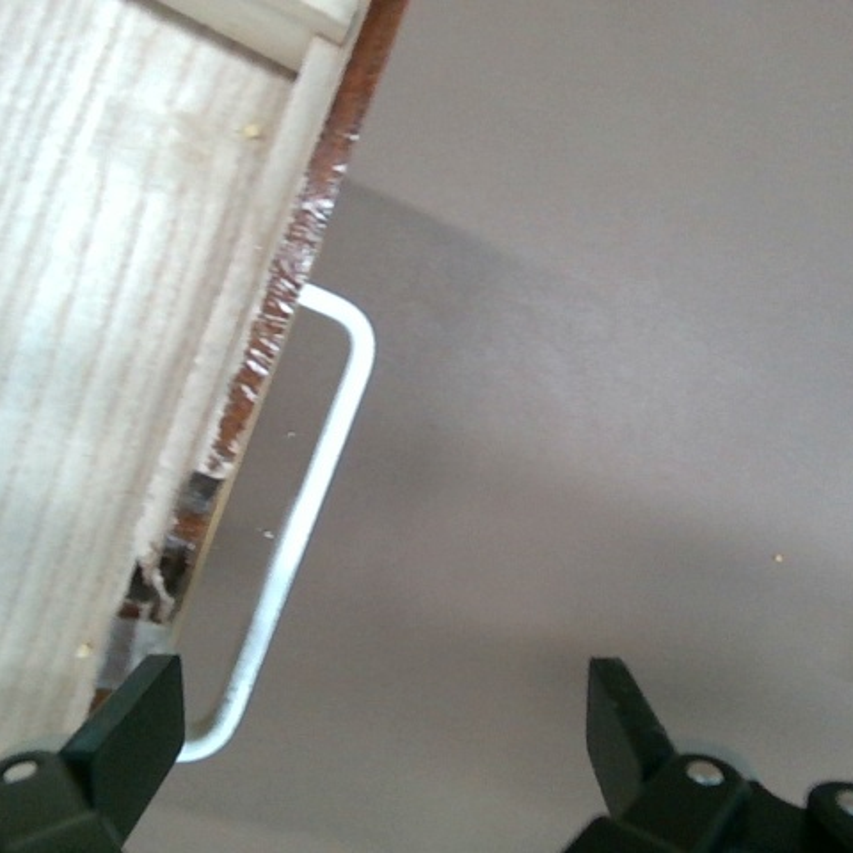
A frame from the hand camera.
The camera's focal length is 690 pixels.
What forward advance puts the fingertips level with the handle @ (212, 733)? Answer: Approximately 20.1 centimeters.
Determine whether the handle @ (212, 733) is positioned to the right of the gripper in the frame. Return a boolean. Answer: False
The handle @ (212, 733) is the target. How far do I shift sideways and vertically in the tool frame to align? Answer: 10.8 centimeters to the left; 12.0 centimeters down.
